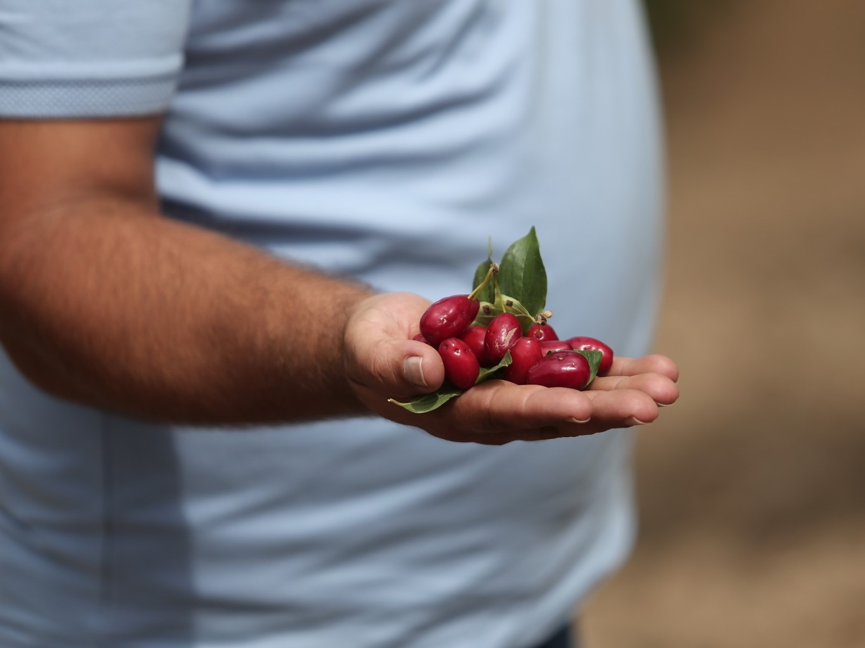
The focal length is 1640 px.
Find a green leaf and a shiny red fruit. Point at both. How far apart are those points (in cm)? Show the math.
Green leaf: pixel (524, 272), depth: about 83.9 cm
Shiny red fruit: pixel (561, 370), depth: about 77.3 cm
Difference in the image plane: about 5.1 cm
Depth difference = 83.9 - 77.3 = 6.6 cm
Straight-line distance = sqrt(difference in the image plane^2 + depth difference^2) = sqrt(5.1^2 + 6.6^2) = 8.3 cm
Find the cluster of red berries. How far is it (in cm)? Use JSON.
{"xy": [504, 340], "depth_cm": 79.8}
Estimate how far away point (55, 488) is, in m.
1.016
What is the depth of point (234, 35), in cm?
93.2
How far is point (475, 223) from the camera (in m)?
1.021
